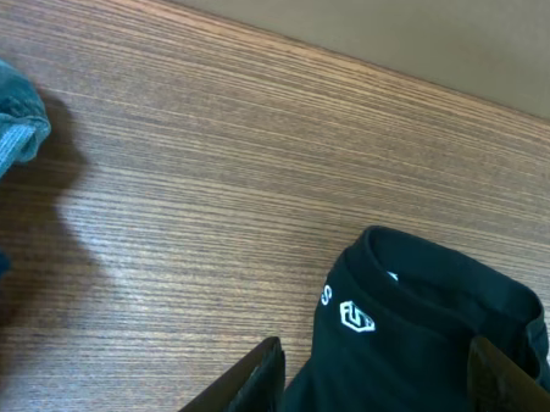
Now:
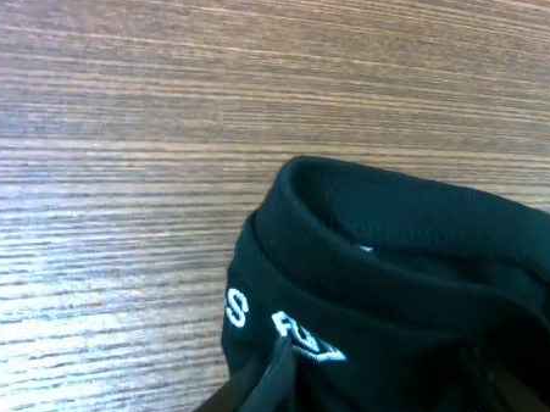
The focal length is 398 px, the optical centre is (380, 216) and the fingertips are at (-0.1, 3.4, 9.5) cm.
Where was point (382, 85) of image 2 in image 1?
[417, 180]
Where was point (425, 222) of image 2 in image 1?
[428, 267]
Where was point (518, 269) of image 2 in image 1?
[473, 299]
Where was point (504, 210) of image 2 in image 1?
[472, 266]
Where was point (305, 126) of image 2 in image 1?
[372, 198]
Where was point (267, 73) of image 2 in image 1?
[356, 165]
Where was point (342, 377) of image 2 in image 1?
[370, 340]
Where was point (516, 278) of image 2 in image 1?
[471, 303]
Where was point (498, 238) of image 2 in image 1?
[465, 281]
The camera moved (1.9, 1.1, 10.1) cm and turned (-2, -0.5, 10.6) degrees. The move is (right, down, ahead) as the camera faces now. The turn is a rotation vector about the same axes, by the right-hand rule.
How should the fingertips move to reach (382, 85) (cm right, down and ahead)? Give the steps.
Match in image 1: (417, 180)
Lens distortion: small
Without the rotation = (417, 180) rotated by (2, 0.5, -10.6) degrees = (412, 159)
Disparity in y = 159 - 85 = 74 px
Pixels from centre = 159 - 216 = -57 px
Depth = (focal length * move down - pixels from centre * move ahead) / disparity = (398 * 1.1 - (-57) * 10.1) / 74 = (437.8 - (-575.7)) / 74 = 1013.5 / 74 = 13.7 cm
Right of the camera = (x - centre x) * depth / focal length = (382 - 380) * 13.7 / 398 = 0.1 cm
Down from the camera = (y - centre y) * depth / focal length = (85 - 216) * 13.7 / 398 = -4.5 cm
From the fingertips = (right, down, depth) - fingertips = (0.1, -4.5, 13.7) - (-0.1, 3.4, 9.5) = (0.2, -7.9, 4.2) cm
If I closed now, would that point be between the fingertips? no
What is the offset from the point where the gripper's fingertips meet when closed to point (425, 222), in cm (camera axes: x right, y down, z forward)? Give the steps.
Match in image 1: (428, 267)
Lens distortion: small, but the parallax is too slight for a reliable depth
Depth ~ 10.8 cm
Right of the camera = (x - centre x) * depth / focal length = (425 - 380) * 10.8 / 398 = 1.2 cm
Down from the camera = (y - centre y) * depth / focal length = (222 - 216) * 10.8 / 398 = 0.2 cm
From the fingertips = (right, down, depth) - fingertips = (1.2, 0.2, 10.8) - (-0.1, 3.4, 9.5) = (1.3, -3.2, 1.3) cm
If I closed now, would that point be between the fingertips? no
